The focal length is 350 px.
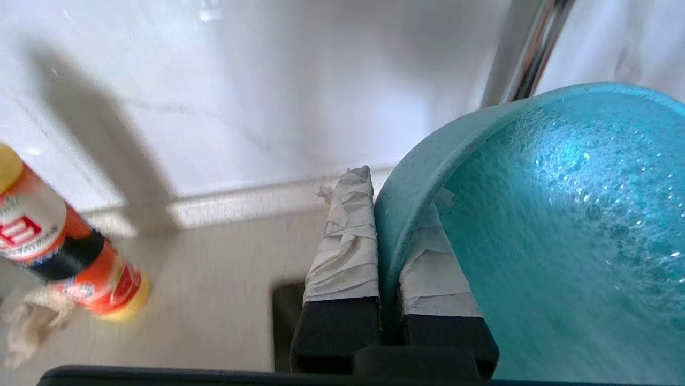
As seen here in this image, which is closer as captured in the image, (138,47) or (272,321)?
(138,47)

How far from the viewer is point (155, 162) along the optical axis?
0.359 m

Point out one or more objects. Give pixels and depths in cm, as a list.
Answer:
- bowl (535, 242): 15.2 cm
- orange bottle (59, 252): 25.1 cm

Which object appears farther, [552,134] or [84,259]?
[84,259]

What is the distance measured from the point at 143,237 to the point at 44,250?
171 mm

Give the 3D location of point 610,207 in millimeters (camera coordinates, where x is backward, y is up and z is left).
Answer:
(-145, -4, -112)

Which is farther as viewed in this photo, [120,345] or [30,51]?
[120,345]

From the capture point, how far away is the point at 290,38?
0.289 metres

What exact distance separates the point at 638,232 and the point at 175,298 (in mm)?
380

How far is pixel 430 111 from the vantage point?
372 millimetres

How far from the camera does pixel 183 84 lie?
0.302 m

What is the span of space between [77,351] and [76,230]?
0.144m

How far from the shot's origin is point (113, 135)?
0.327 m

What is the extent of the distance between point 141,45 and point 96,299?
218 mm

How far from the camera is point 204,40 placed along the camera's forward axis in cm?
27.8

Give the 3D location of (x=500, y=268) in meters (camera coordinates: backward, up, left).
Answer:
(-0.151, -0.031, -0.068)

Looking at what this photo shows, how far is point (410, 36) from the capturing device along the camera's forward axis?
1.001ft

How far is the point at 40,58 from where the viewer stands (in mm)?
265
